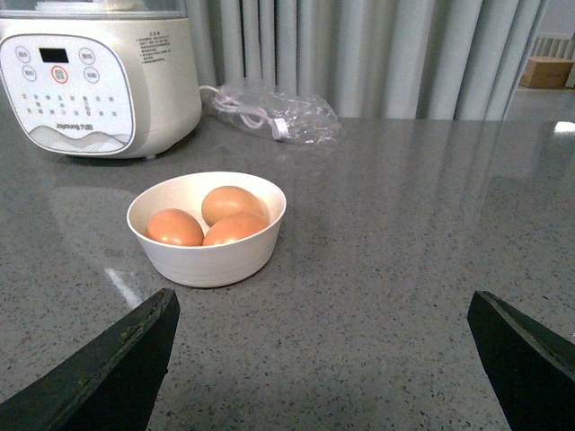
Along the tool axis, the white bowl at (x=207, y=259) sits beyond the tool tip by 112 millimeters.
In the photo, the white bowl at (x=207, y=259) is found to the left of the gripper.
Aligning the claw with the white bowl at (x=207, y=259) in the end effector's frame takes 60 millimeters left and 69 millimeters down.
